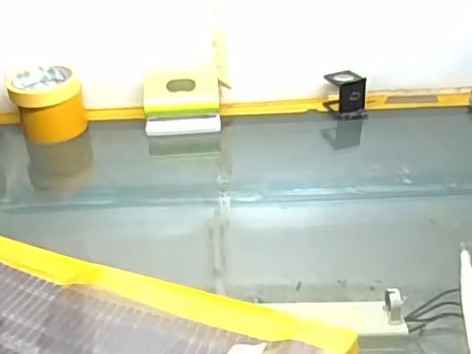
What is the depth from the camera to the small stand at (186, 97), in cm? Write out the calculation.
Edges: (142, 101), (219, 101)
Real size across the line of sight ~ 10.1 cm
Size in pixels = 219 - 142 = 77 px
Focal length ~ 560 px
Distance from the camera = focal length * real size / size in pixels = 560 * 10.1 / 77 = 73.5 cm
